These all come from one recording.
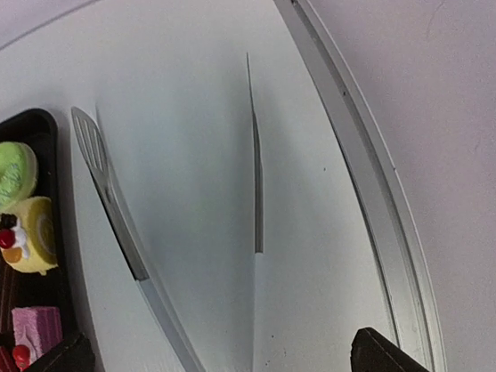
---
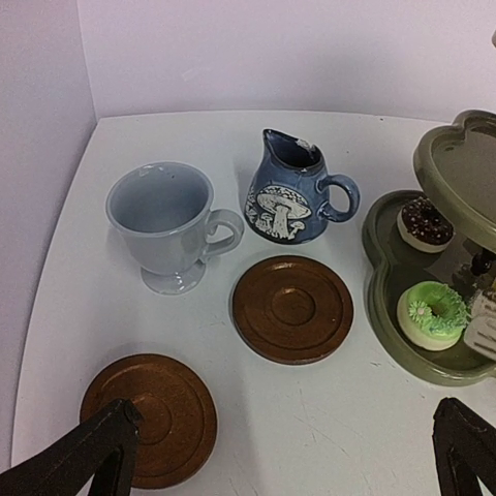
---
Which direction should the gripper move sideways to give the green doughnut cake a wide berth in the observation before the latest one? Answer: right
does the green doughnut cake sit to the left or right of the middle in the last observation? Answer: right
